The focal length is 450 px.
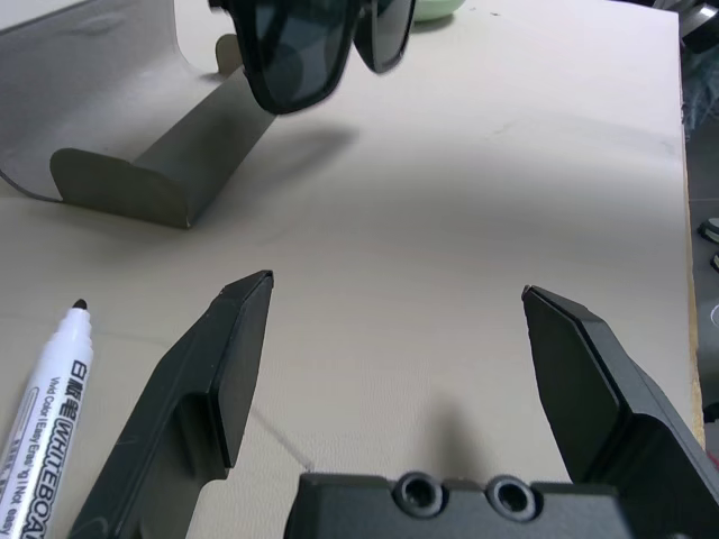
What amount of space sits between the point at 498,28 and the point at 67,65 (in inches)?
15.37

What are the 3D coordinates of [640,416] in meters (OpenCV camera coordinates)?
(0.049, 0.025, 0.076)

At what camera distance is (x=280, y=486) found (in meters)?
0.12

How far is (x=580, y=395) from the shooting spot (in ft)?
0.30

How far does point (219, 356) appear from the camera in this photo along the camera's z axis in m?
0.09

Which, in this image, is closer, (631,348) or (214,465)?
(214,465)

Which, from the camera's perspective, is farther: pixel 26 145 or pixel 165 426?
pixel 26 145

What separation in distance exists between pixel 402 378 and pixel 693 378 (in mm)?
105

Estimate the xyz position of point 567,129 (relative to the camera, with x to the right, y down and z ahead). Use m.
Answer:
(0.140, -0.096, 0.292)

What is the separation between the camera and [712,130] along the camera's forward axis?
6.526 feet

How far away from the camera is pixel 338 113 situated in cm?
27.2

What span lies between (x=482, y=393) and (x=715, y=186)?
6.596 feet

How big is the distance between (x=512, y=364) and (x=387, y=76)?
246 mm

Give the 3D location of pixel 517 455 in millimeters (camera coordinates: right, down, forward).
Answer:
(46, 53, 128)

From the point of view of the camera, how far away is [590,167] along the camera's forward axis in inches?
10.20

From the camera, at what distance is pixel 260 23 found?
14.2 cm

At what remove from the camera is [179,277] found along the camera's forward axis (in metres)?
0.16

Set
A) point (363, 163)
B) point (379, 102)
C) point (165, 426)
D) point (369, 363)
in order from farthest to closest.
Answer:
1. point (379, 102)
2. point (363, 163)
3. point (369, 363)
4. point (165, 426)

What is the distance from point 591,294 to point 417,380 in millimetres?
89

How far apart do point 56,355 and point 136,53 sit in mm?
196

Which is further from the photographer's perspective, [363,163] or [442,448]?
[363,163]

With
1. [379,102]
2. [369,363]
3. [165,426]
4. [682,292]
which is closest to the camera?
[165,426]

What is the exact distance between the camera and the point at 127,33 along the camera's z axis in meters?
0.23
